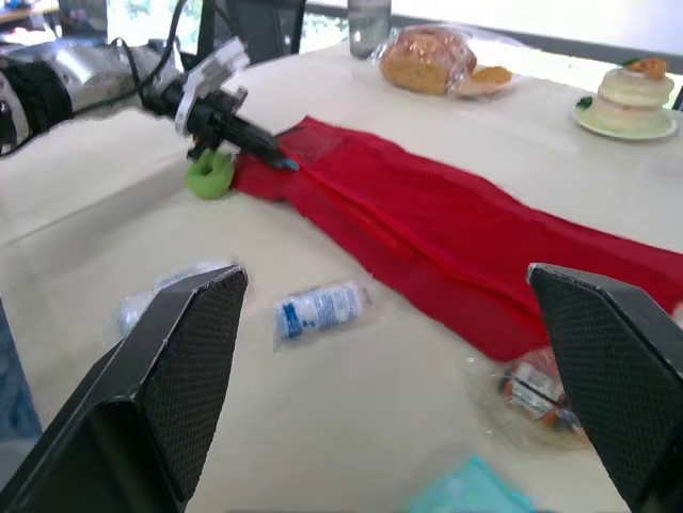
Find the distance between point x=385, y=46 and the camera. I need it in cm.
Somewhere near 66.6 cm.

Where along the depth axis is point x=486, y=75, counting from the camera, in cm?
About 61.6 cm from the camera.

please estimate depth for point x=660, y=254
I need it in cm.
I'd say 33.7 cm.

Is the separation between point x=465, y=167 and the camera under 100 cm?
yes

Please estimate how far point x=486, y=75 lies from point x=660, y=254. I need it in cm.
It's about 39.0 cm.

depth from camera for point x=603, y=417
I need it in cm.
About 7.3 cm from the camera.

